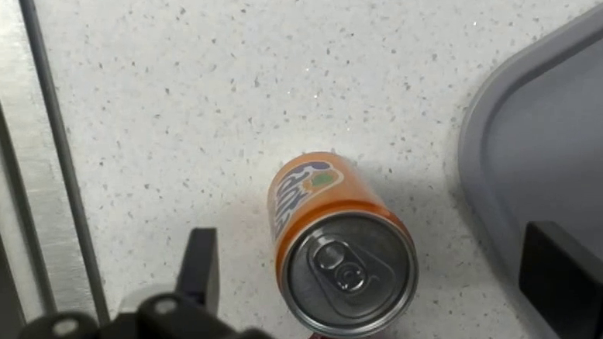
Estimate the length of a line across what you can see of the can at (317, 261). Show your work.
Actual span ≈ 5.4 cm
Edges: (282, 294), (382, 203)
Span in the image = √((382 − 282)² + (294 − 203)²) = 135 px
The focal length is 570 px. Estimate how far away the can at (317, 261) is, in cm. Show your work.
Distance = focal length × actual span ÷ span in the image = 570 × 5.4 ÷ 135 = 22.8 cm
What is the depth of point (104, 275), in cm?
33.3
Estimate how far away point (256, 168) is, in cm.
31.8
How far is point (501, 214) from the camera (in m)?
0.319
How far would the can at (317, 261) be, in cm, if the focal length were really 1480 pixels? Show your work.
Distance = focal length × actual span ÷ span in the image = 1480 × 5.4 ÷ 135 = 59.2 cm
